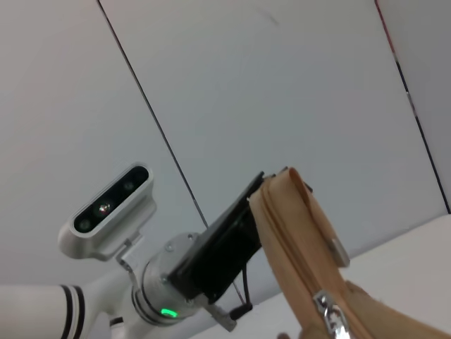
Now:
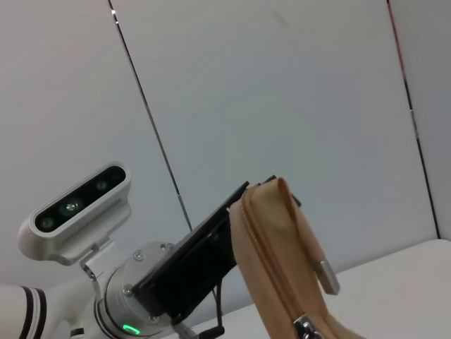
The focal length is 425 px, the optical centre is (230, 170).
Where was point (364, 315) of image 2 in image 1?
[384, 293]
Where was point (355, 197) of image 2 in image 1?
[363, 183]
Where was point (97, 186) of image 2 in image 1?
[125, 186]
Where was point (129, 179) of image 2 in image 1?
[152, 177]
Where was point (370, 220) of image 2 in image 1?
[380, 204]
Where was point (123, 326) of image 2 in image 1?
[161, 311]
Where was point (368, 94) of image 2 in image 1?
[364, 83]
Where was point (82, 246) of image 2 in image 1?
[117, 243]
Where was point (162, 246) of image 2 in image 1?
[189, 236]
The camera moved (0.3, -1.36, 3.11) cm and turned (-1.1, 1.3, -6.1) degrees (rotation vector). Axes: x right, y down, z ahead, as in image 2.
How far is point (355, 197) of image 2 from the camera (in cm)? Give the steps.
Match in image 1: (363, 183)
Lens distortion: small
With the camera's turn undone = (363, 183) rotated by (1.1, -1.3, 6.1) degrees = (351, 188)
Parallax in y = 188 − 197 = -9 px, too small to triangulate
Depth by eye ≈ 70.3 cm
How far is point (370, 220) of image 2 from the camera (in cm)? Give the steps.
Match in image 1: (380, 204)
Lens distortion: small
With the camera's turn undone = (380, 204) rotated by (1.1, -1.3, 6.1) degrees = (365, 211)
Parallax in y = 211 − 220 = -9 px, too small to triangulate
Depth by eye ≈ 71.5 cm
